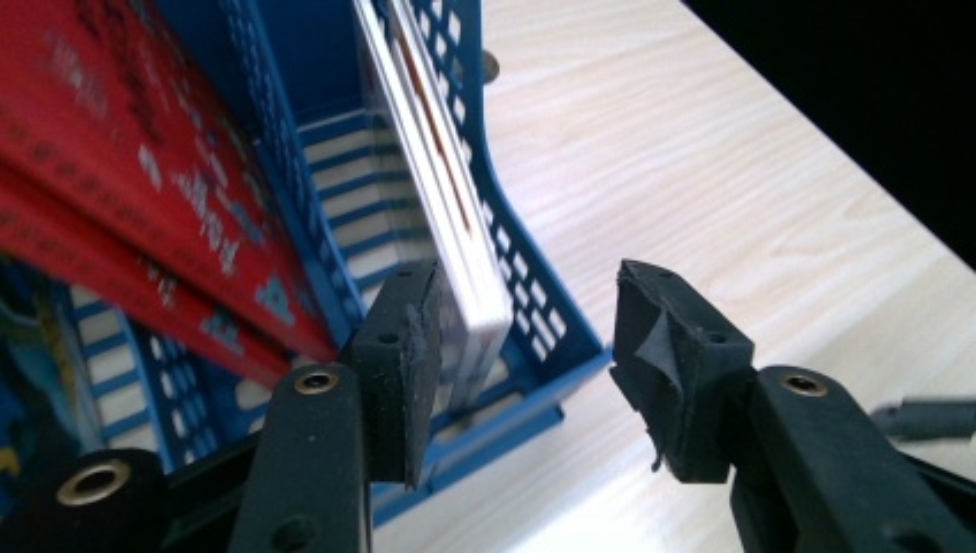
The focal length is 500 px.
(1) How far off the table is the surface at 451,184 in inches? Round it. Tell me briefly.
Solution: The surface at 451,184 is 5 inches above the table.
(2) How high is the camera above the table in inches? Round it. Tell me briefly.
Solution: The lens's height over the table is 11 inches.
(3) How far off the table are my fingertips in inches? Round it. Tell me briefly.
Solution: The fingertips are 7 inches off the table.
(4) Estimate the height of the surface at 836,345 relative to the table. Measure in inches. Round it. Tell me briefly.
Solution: The surface at 836,345 is 0 inches above the table.
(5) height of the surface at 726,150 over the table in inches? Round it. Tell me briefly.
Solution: Relative to the table, the height of the surface at 726,150 is 0 inches.
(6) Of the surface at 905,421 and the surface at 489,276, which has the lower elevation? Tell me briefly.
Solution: Of the surface at 905,421 and the surface at 489,276, the surface at 905,421 is lower.
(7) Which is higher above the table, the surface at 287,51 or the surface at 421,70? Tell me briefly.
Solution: The one that's higher is the surface at 421,70.
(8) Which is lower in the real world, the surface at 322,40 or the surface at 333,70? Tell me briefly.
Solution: The one that's lower is the surface at 333,70.
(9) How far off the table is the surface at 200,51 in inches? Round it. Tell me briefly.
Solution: Relative to the table, the height of the surface at 200,51 is 3 inches.
